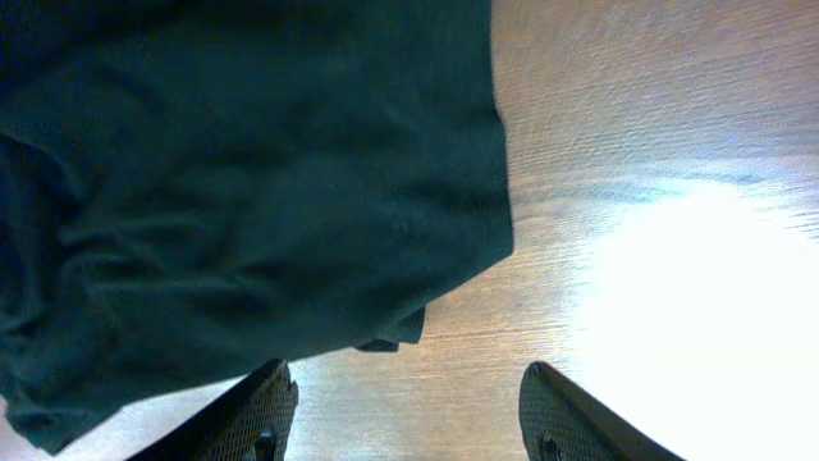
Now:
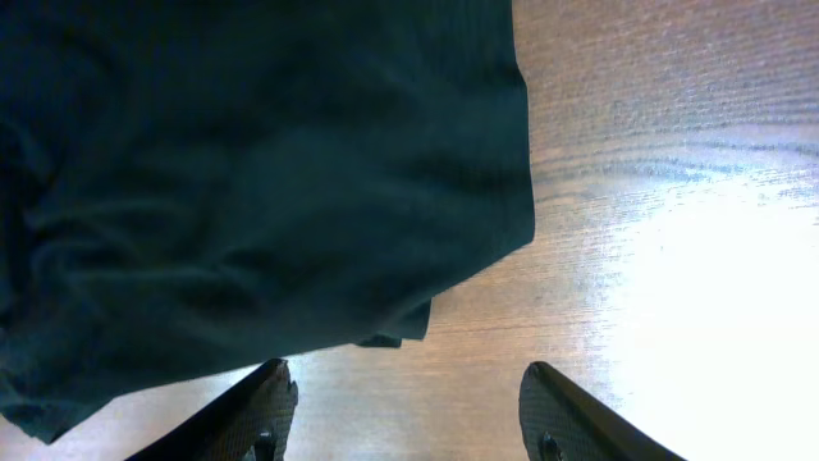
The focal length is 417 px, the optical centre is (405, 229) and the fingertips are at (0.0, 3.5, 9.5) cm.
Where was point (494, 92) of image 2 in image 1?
[478, 128]
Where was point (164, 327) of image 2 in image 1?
[178, 334]
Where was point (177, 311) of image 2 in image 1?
[192, 319]
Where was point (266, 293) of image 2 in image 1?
[277, 301]
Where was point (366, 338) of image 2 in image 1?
[367, 342]
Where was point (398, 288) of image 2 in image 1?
[396, 296]
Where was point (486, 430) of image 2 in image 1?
[475, 431]
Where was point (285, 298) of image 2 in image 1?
[295, 305]
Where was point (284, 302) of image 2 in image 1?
[294, 309]
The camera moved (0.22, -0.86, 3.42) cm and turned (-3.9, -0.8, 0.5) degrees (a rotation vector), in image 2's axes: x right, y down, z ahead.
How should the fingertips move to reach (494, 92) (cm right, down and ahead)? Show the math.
Same point in image 1: (478, 128)
Lens distortion: small
Without the rotation = (478, 128) rotated by (3.9, 0.8, -0.5) degrees = (484, 96)
Disparity in x = 484 - 494 = -10 px
Pixels from centre = 484 - 405 = 79 px
Depth = (focal length · move right - pixels from centre · move ahead) / disparity = (417 · 0.22 - 79 · 3.42) / (-10) = (91.74 - 270.18) / (-10) = -178.44 / (-10) = 17.8 cm
Right of the camera = (x - centre x) · depth / focal length = (494 - 405) · 17.8 / 417 = 3.8 cm
Down from the camera = (y - centre y) · depth / focal length = (92 - 229) · 17.8 / 417 = -5.8 cm
From the fingertips = (right, down, depth) - fingertips = (3.8, -5.8, 17.8) - (0.0, 3.5, 9.5) = (3.8, -9.3, 8.3) cm
Would the fingertips close on that exact spot? no
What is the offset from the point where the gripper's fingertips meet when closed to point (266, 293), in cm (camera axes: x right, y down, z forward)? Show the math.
Same point in image 1: (277, 301)
Lens distortion: small
Without the rotation = (277, 301) rotated by (3.9, 0.8, -0.5) degrees = (285, 273)
Disparity in y = 273 - 293 = -20 px
Pixels from centre = 273 - 229 = 44 px
Depth = (focal length · move down - pixels from centre · move ahead) / disparity = (417 · (-0.86) - 44 · 3.42) / (-20) = (-358.62 - 150.48) / (-20) = -509.1 / (-20) = 25.5 cm
Right of the camera = (x - centre x) · depth / focal length = (266 - 405) · 25.5 / 417 = -8.5 cm
Down from the camera = (y - centre y) · depth / focal length = (293 - 229) · 25.5 / 417 = 3.9 cm
From the fingertips = (right, down, depth) - fingertips = (-8.5, 3.9, 25.5) - (0.0, 3.5, 9.5) = (-8.5, 0.4, 16.0) cm
Would the fingertips close on that exact spot? no
